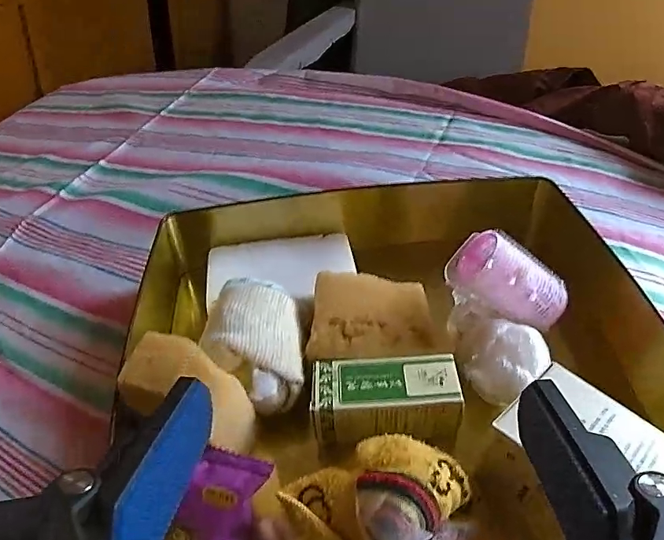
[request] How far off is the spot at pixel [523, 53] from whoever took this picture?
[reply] The spot at pixel [523, 53] sits about 87 centimetres away.
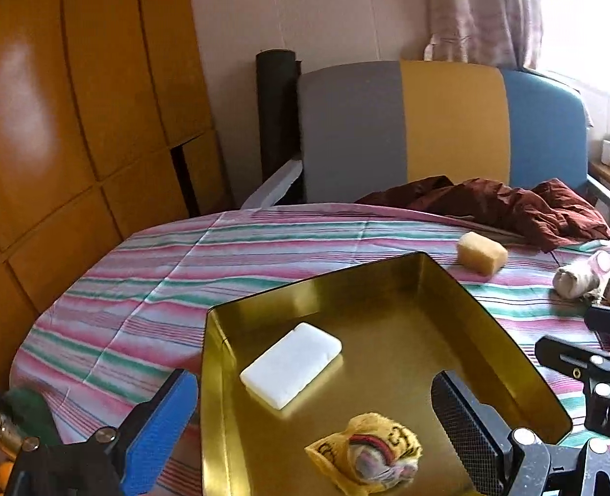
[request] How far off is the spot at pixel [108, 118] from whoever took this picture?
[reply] The spot at pixel [108, 118] sits about 76 centimetres away.
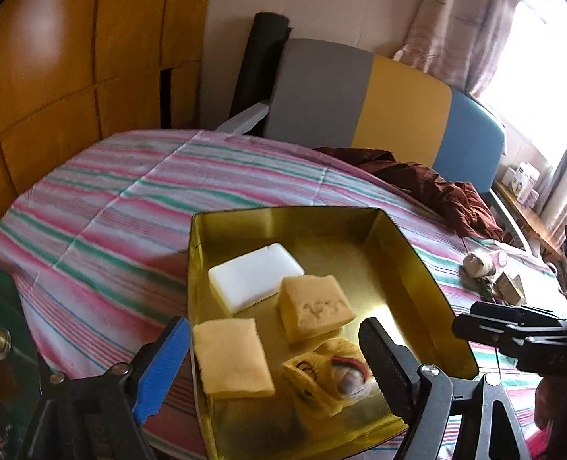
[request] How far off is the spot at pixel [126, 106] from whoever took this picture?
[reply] The spot at pixel [126, 106] sits about 71 centimetres away.
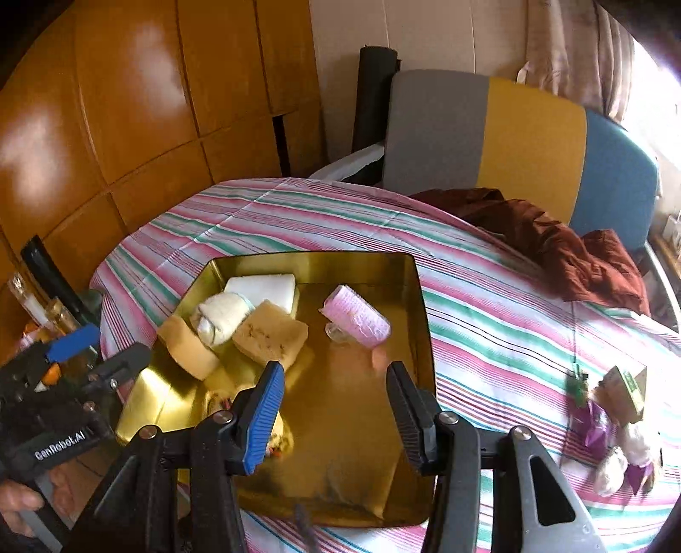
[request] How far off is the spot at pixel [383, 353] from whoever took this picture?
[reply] The spot at pixel [383, 353] sits about 27 centimetres away.
